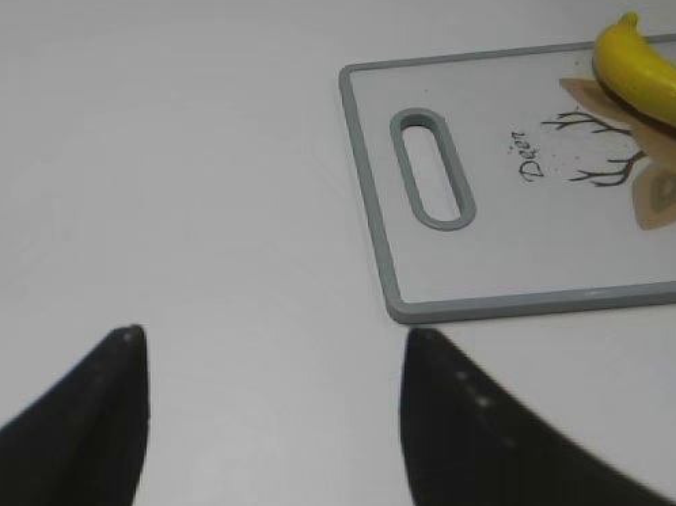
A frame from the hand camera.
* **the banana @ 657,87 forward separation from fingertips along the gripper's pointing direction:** 33.5 centimeters
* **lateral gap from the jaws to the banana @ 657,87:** 25.3 centimeters to the right
